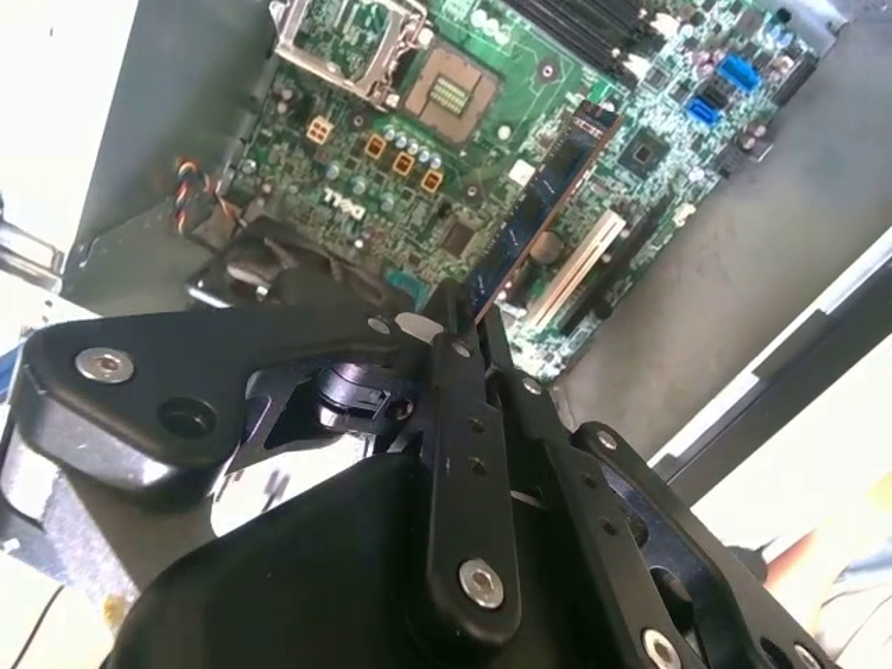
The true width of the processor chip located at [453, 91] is 3.9 cm.
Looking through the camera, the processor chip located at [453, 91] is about 29.8 cm away.
